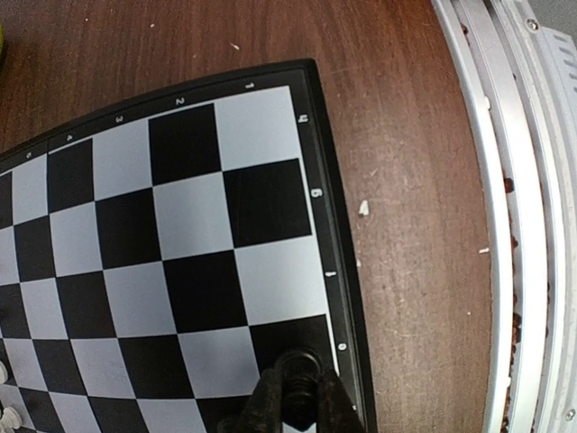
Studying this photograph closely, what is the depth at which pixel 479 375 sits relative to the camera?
0.134m

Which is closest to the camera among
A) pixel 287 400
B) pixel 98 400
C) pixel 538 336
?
pixel 287 400

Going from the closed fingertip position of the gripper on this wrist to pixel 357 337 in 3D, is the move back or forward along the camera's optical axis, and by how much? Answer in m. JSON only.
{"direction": "forward", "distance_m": 0.025}

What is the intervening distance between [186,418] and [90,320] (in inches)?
2.50

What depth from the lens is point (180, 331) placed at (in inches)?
4.57

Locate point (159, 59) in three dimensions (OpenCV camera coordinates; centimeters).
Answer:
(-7.5, -9.0, 13.8)

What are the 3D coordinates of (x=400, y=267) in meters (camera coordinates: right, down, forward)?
(0.048, 0.020, 0.135)

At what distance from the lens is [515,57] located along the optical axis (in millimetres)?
140

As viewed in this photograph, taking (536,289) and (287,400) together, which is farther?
(536,289)

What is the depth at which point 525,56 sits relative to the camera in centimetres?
13.9

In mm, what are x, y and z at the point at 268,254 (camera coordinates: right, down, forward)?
(-11, 12, 118)

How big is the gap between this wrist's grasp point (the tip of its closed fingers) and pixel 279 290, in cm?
3.7

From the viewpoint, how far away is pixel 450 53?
0.141m

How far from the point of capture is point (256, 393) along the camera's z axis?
7.5 centimetres

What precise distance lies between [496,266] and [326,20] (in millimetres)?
160

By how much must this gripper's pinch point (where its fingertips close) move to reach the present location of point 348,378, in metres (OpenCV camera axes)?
(0.021, 0.012, 0.023)

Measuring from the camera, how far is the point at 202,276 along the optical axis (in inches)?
4.62

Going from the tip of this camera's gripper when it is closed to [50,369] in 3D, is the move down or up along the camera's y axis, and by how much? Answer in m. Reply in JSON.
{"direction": "down", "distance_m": 0.025}

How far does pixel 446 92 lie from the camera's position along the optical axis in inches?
5.48

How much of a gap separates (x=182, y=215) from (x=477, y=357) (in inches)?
6.46

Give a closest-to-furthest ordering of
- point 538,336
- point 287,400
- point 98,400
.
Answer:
point 287,400, point 98,400, point 538,336

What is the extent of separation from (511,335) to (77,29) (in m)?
0.332

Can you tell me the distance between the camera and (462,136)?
0.454 feet

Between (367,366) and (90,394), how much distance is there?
0.138m

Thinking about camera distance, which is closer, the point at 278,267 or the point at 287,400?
the point at 287,400

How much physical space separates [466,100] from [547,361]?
17.0cm

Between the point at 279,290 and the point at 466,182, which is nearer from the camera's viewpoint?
the point at 279,290
